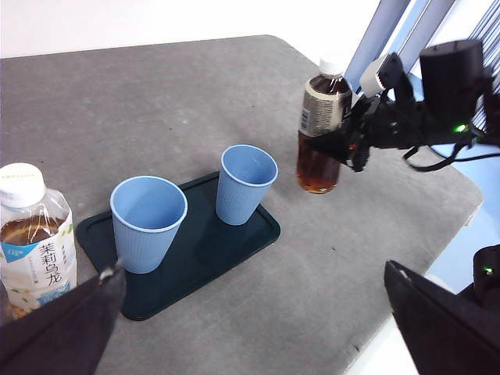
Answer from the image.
To center the bottle at (329, 94) on the tool axis, the gripper moves 0.10 metres right and 0.02 metres up.
To bring the tool in line with the cup at (148, 203), nudge it left.
In the gripper's forward direction, the gap from the tips to the cup at (148, 203) measures 0.31 metres.
The forward offset of the bottle at (329, 94) from the gripper's fingertips along the tool axis is 0.38 metres.
